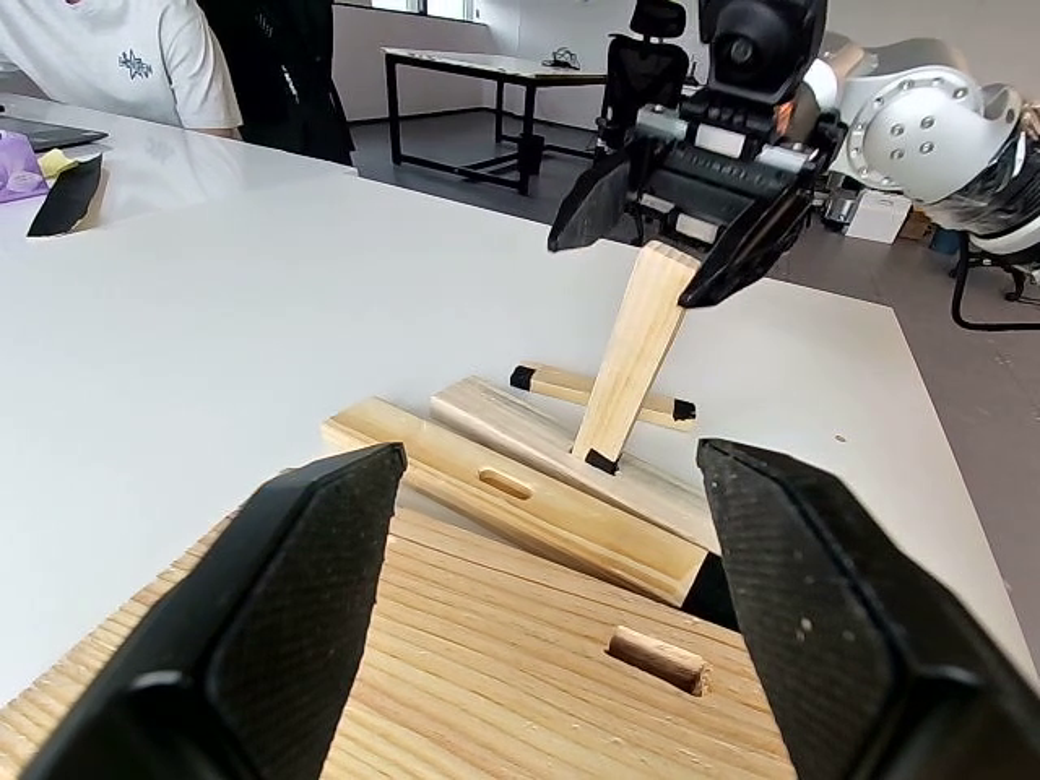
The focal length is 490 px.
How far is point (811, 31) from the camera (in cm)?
19.1
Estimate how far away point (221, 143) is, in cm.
79.5
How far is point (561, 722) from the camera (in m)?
0.167
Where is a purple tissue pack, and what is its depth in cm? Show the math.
Pixel: (23, 179)
Opposite edges: (24, 137), (24, 197)
Apparent span = 197 - 137 = 60 px
Physical span ≈ 6.0 cm
Distance = focal length * physical span / apparent span = 490 * 6.0 / 60 = 49.0 cm
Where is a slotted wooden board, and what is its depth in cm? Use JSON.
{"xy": [489, 678], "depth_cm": 17.6}
